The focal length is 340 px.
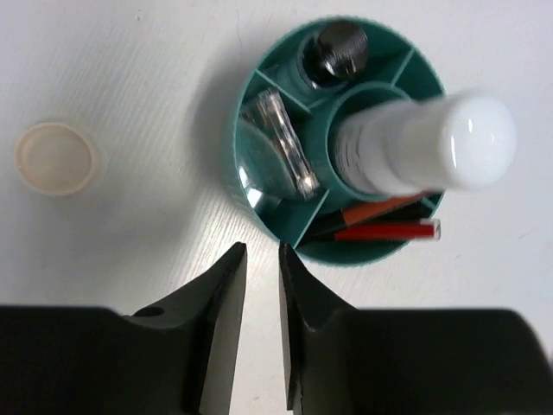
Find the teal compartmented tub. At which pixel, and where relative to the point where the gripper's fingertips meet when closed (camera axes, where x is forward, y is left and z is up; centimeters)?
(355, 251), offset (8.0, -6.0, -1.0)

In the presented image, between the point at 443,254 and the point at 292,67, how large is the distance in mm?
259

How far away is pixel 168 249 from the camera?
27.0 centimetres

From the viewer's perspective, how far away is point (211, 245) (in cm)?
28.0

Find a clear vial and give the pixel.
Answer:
(280, 138)

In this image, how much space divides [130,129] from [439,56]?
11.40 inches

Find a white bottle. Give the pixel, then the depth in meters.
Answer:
[415, 147], 0.125 meters

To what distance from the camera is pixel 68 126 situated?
9.27 inches

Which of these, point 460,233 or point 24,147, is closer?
point 24,147

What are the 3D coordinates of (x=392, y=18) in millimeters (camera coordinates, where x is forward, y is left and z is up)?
(304, -105, 176)

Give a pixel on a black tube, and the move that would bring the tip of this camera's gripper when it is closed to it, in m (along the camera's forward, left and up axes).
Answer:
[340, 43], offset (0.025, -0.039, 0.104)

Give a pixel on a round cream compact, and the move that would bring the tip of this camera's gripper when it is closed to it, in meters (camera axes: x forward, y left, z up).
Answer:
[54,157], offset (0.085, 0.149, 0.055)

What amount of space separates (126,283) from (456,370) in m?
0.272

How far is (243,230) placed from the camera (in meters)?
0.286

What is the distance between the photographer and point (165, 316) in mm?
72

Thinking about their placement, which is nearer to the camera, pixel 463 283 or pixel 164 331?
pixel 164 331

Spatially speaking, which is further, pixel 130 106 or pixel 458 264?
pixel 458 264

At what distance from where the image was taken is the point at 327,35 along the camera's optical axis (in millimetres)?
173

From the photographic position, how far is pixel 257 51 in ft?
0.895

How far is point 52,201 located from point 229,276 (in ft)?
0.674

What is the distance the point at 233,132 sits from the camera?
18.5 centimetres

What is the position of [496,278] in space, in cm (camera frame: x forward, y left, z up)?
(37.8, -24.8, -7.5)
